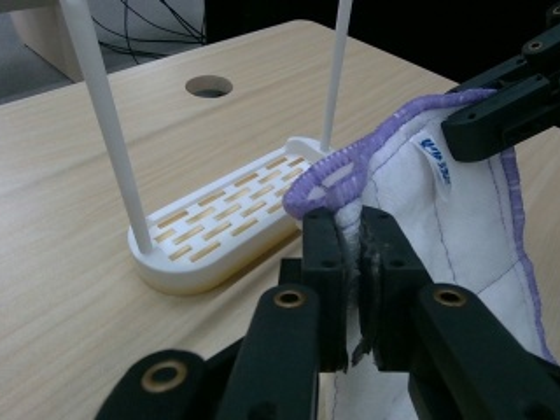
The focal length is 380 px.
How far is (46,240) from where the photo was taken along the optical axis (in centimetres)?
25.8

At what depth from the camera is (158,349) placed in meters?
0.21

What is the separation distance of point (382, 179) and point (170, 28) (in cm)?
209.9

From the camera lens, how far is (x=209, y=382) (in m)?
0.06

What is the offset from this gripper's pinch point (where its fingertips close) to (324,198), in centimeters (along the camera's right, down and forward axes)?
(-0.7, -1.1, -0.5)

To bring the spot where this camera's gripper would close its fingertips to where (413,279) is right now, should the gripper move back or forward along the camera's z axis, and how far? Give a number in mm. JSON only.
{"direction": "back", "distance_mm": 40}

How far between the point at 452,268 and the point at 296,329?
0.11 metres

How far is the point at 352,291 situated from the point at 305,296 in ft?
0.08

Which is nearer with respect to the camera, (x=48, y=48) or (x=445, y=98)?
(x=445, y=98)

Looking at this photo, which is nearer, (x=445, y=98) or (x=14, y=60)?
(x=445, y=98)

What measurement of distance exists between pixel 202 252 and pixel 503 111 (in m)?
0.18

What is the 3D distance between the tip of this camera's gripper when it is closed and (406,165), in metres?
0.03

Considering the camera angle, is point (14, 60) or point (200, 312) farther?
point (14, 60)

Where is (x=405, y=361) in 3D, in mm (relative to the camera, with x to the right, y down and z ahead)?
(25, 31, 75)

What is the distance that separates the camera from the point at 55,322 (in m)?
0.22

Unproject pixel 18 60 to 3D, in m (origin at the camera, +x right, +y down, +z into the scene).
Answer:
(-1.086, -0.625, 1.683)

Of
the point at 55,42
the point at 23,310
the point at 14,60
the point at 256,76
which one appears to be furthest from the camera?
the point at 14,60

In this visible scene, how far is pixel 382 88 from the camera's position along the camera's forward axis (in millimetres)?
438

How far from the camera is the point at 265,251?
0.839 feet

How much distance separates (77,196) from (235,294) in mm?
142

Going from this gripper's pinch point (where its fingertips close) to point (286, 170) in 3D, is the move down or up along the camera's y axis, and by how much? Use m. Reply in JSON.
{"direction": "up", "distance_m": 0.039}

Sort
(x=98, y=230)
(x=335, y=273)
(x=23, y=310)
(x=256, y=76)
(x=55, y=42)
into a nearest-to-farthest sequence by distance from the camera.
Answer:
(x=335, y=273)
(x=23, y=310)
(x=98, y=230)
(x=256, y=76)
(x=55, y=42)

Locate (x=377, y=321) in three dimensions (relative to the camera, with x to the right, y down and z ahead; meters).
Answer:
(0.020, 0.023, 0.077)

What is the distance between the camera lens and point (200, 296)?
235 mm

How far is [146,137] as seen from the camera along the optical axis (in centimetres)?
34.1

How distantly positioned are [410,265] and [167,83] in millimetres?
393

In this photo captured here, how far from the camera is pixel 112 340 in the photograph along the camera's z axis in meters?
0.21
